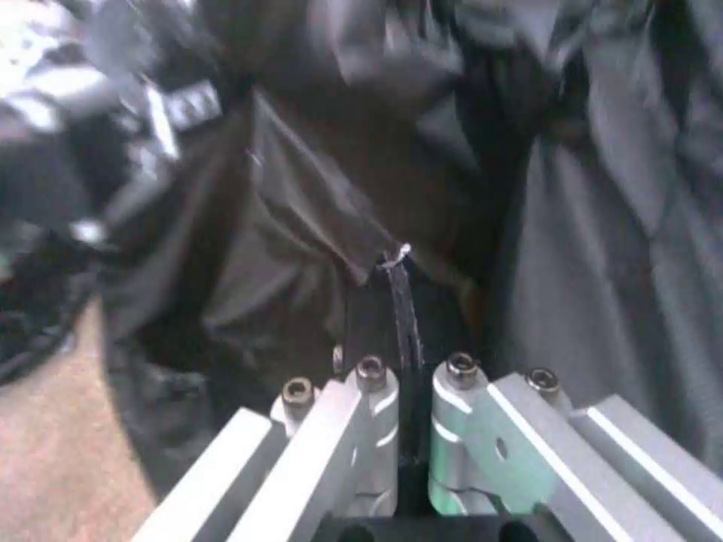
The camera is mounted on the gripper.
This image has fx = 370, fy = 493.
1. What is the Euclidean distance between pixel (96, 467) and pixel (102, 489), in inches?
~1.0in
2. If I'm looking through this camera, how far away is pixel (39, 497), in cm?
~49.0cm
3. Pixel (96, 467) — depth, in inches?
~19.5in
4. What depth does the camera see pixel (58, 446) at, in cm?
~51.0cm
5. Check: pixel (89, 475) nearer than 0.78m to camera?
yes
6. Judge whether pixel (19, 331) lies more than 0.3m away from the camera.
yes
